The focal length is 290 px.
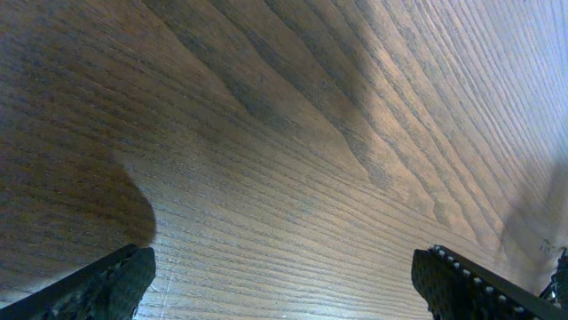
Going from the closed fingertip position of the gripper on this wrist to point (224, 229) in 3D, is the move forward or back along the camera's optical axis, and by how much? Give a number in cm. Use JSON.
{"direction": "forward", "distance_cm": 2.4}

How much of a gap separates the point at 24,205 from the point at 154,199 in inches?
1.37

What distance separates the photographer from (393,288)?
205mm

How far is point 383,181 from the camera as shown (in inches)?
6.67

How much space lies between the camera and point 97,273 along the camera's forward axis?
0.235ft

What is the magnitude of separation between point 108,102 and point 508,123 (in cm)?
29.3

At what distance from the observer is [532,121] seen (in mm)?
274

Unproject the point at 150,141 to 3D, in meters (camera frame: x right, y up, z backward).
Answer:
(-0.045, 0.006, -0.096)

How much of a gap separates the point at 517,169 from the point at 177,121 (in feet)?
1.06

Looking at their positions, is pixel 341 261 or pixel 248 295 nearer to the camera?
pixel 248 295

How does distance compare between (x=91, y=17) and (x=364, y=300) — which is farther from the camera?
(x=364, y=300)

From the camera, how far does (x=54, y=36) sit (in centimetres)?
7.7

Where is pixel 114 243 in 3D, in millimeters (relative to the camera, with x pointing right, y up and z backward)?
(-59, -28, -97)

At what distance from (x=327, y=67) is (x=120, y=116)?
85 millimetres

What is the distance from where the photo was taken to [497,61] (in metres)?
0.21

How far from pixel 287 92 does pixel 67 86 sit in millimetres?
74

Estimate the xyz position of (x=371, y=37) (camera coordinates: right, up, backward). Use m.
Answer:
(0.041, 0.059, -0.138)

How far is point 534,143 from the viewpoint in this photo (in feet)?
0.96

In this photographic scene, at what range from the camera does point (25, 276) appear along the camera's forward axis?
3.39 inches

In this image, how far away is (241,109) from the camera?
0.11 meters

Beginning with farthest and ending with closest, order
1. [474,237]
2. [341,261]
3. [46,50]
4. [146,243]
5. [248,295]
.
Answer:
[474,237] > [341,261] > [248,295] > [146,243] > [46,50]

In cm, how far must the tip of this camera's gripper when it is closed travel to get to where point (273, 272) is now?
4.9

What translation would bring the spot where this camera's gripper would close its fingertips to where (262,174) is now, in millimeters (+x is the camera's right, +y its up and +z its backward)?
(-9, 28, -28)

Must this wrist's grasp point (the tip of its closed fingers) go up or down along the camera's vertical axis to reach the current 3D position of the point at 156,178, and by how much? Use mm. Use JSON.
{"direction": "up", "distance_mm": 27}

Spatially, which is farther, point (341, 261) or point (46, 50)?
point (341, 261)

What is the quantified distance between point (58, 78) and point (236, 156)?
0.06m

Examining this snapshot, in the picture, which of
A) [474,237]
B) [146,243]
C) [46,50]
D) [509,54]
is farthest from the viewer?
[474,237]
